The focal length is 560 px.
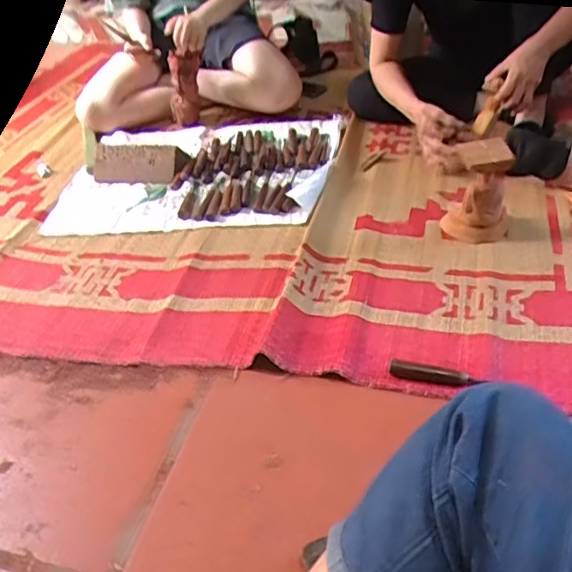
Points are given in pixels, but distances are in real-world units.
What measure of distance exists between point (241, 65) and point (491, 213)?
2.645 feet

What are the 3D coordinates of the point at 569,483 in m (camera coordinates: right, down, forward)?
(0.212, 0.148, 0.420)

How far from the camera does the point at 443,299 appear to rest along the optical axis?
37.26 inches

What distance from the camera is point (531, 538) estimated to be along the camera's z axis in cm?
41.7

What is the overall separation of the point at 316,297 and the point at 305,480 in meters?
0.348

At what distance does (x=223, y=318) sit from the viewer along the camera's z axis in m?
0.942

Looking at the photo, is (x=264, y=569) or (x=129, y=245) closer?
(x=264, y=569)

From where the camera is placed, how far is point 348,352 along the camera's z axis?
84.6 cm

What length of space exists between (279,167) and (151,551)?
87.7 centimetres

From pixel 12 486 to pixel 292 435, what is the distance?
1.230ft

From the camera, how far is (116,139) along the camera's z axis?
147.5cm

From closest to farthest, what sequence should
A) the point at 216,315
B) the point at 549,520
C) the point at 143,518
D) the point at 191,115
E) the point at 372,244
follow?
1. the point at 549,520
2. the point at 143,518
3. the point at 216,315
4. the point at 372,244
5. the point at 191,115

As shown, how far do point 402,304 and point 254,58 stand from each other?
0.838 m

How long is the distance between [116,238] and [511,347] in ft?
2.502

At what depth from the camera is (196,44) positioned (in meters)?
1.329

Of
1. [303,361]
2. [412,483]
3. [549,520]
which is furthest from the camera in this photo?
[303,361]

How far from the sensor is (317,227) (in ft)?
3.654

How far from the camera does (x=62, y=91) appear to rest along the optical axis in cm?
176.4

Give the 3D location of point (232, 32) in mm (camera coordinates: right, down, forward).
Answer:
(-140, -662, 1459)

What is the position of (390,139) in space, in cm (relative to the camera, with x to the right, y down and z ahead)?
(24.7, -34.9, 132.8)

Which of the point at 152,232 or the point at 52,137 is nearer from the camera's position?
the point at 152,232

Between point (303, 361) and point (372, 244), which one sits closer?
point (303, 361)

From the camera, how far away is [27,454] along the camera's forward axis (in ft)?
2.526
